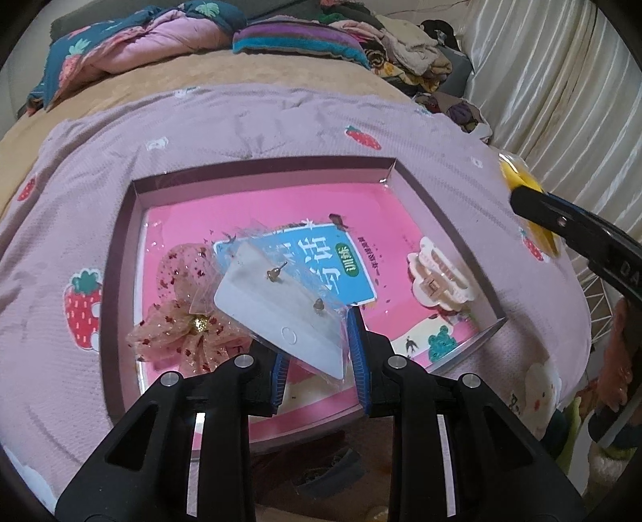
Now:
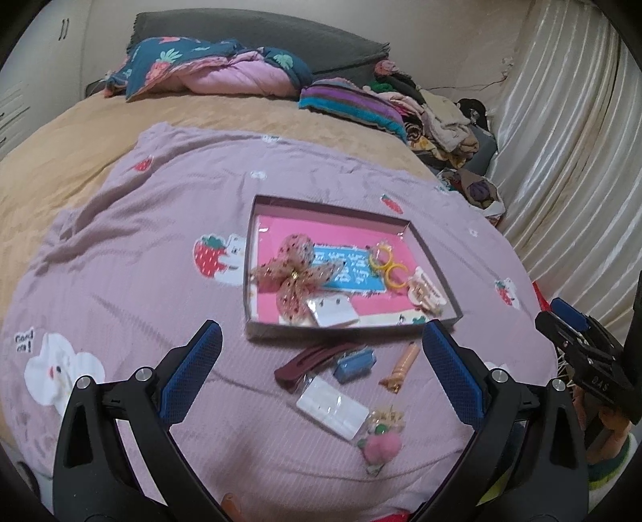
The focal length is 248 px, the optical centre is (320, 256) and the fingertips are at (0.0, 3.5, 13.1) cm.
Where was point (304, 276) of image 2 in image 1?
[213, 328]
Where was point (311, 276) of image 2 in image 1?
[222, 330]
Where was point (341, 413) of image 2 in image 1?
out of view
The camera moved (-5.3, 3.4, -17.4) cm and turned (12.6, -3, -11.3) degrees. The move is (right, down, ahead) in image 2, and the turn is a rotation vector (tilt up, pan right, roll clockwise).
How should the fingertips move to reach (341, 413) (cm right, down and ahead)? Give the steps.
Same point in image 1: out of view, so can't triangulate
Depth: about 20.7 cm
Right of the camera: about 2.0 cm
Down from the camera: about 15.4 cm
Offset = (right, down, depth) - fingertips = (2.0, 15.4, 20.7) - (0.0, 3.5, 13.1) = (2.0, 11.9, 7.6) cm
Between the fingers? no
